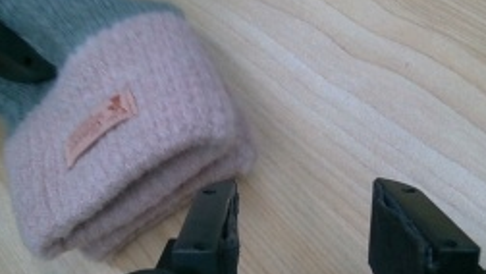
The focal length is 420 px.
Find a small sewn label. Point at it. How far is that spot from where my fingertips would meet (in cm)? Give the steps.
Where the fingertips would meet: at (302, 207), depth ≈ 11.2 cm
Small sewn label: at (114, 110), depth ≈ 13.7 cm
Forward = object depth - fingertip depth = 13.7 - 11.2 = 2.5 cm
Right of the fingertips ≈ -5.9 cm
Down from the fingertips ≈ -3.0 cm
Distance = √(forward² + right² + down²) = √(2.5² + (-5.9)² + (-3.0)²) = 7.1 cm
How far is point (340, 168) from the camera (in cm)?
16.3
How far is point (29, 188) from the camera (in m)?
0.14
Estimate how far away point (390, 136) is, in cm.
16.5
